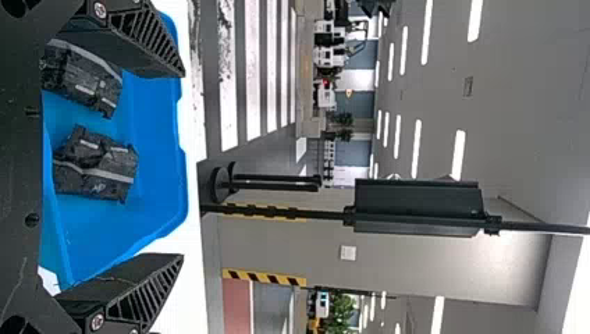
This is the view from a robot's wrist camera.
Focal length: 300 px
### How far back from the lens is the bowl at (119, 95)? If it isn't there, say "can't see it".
can't see it

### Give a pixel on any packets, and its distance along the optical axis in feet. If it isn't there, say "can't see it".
(96, 166), 1.2 feet

